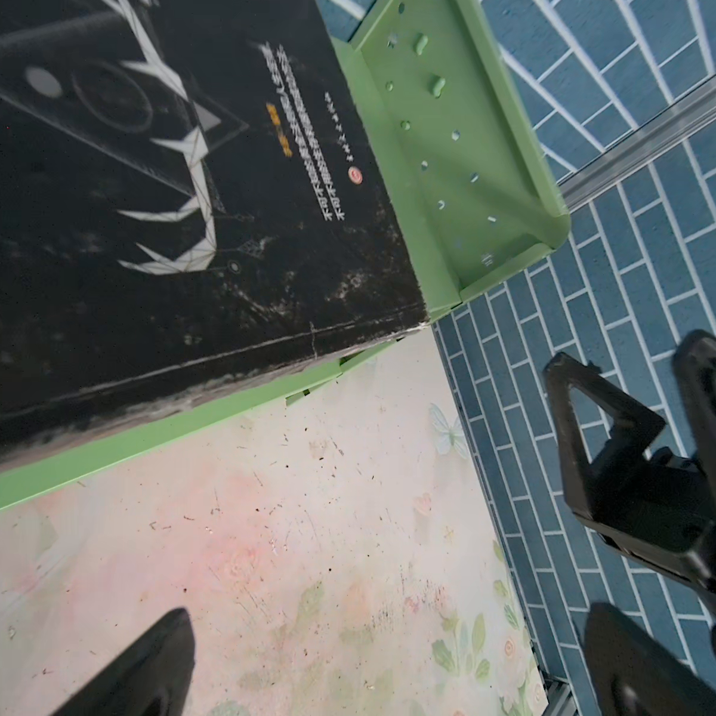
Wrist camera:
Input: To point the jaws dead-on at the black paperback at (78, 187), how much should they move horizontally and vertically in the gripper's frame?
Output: left 71 mm, up 84 mm
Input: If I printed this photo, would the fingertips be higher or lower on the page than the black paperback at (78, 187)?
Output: lower
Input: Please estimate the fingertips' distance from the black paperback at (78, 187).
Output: 116 mm
